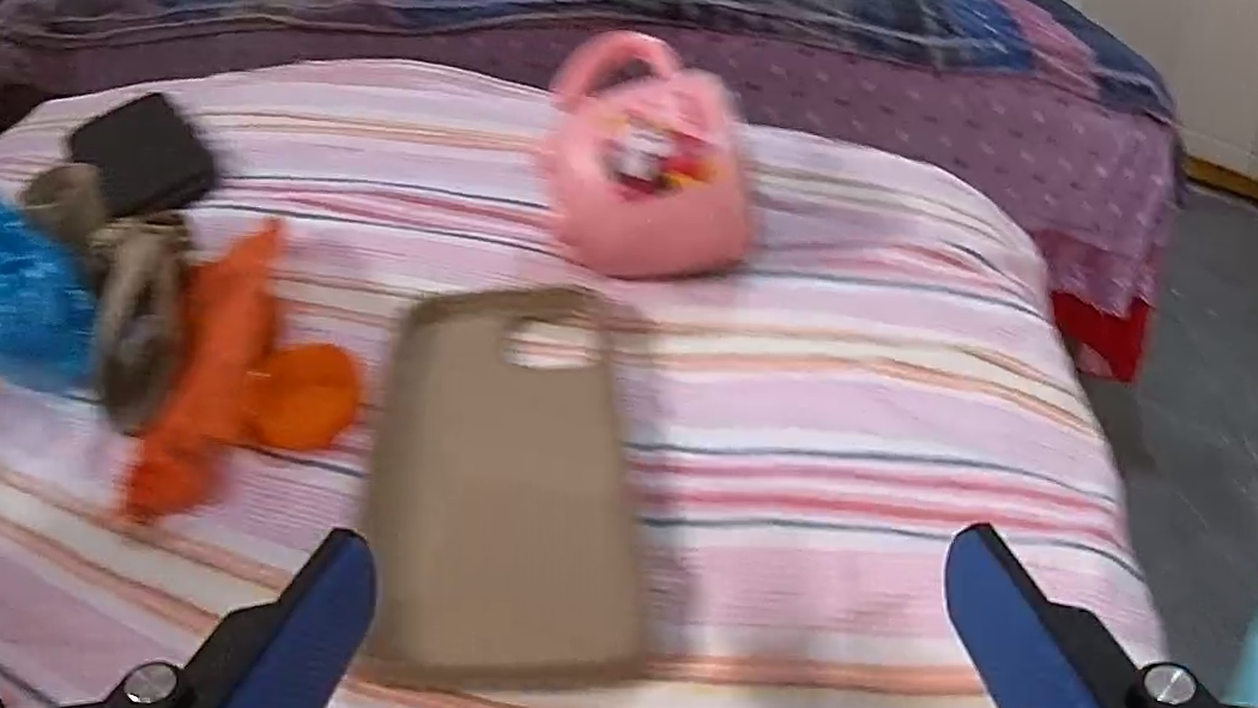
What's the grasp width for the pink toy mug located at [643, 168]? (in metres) That'd be about 0.070 m.
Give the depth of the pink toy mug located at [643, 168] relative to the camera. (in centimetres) It's about 25.0 cm away.
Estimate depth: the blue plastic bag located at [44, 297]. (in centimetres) 19.2 cm from the camera.
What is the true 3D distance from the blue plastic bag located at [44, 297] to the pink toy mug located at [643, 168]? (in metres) About 0.221 m, straight-line.
